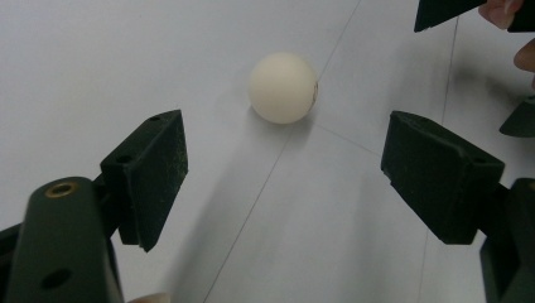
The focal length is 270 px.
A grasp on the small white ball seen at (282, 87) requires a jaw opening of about 4 cm.
